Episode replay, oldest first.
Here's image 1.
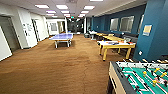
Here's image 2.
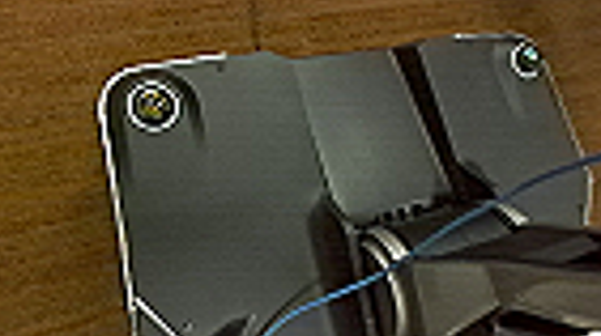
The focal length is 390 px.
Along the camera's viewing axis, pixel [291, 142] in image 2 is 0.460 m out.
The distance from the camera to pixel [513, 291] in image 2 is 0.273 m.
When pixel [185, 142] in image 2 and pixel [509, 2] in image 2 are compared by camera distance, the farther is pixel [509, 2] in image 2.
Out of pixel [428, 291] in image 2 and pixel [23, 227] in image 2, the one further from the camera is pixel [23, 227] in image 2.
